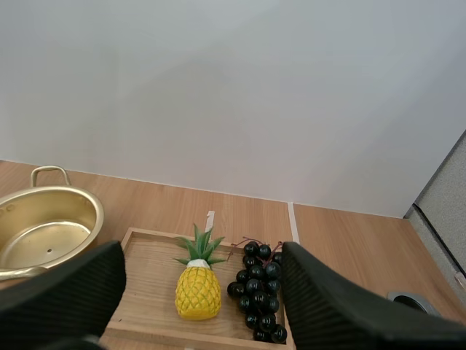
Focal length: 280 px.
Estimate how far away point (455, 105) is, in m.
0.470
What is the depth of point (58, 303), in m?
0.075
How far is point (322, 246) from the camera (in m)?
0.524
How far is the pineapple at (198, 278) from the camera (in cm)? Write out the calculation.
Actual size ≈ 11.5 cm
Edges: (195, 319), (202, 232)
Apparent size = √((202 - 195)² + (319 - 232)²) = 87 px
Distance = focal length · actual size / apparent size = 280 · 11.5 / 87 = 37.0 cm
